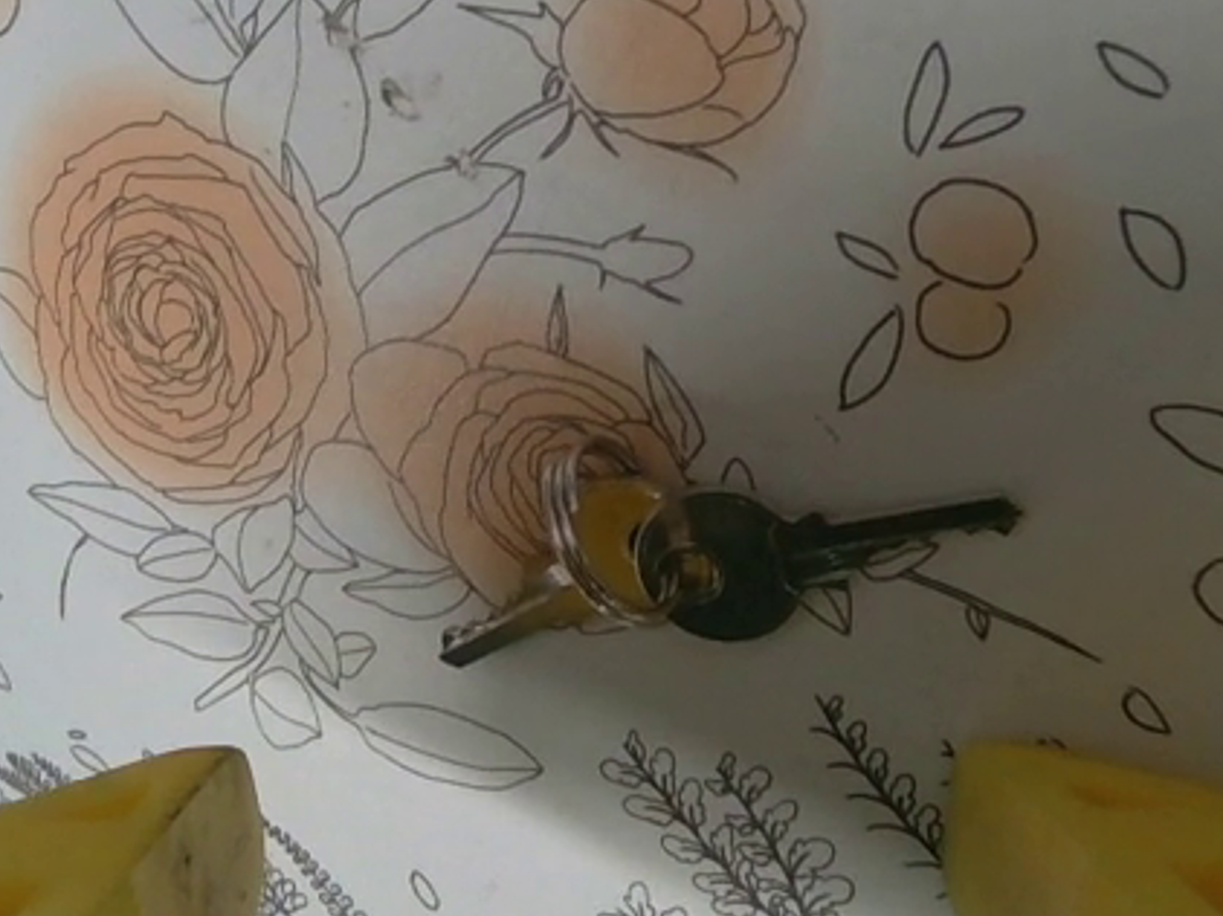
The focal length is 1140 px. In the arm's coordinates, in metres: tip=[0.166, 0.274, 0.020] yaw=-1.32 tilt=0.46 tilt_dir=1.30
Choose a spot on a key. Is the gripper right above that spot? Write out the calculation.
Key: pixel (728, 560)
Spot straight below the gripper: (646, 735)
Offset right in the picture ≈ 0.008 m
Offset up in the picture ≈ 0.018 m
Picture right, in the arm's axes = (cos(yaw), sin(yaw)) = (cos(-1.32), sin(-1.32)) = (0.248, -0.969)
Picture up, in the arm's axes = (-sin(yaw), cos(yaw)) = (0.969, 0.248)
Move = offset right * picture right + offset up * picture up = 0.008 * (0.248, -0.969) + 0.018 * (0.969, 0.248) = (0.019, -0.003) m
Goal = tip + move = (0.166, 0.274) + (0.019, -0.003) = (0.185, 0.271) m
Distance to move = sqrt(0.019^2 + (-0.003)^2) = 0.019 m
Lined up (within 0.02 m)? 0.019 < 0.02, so yes
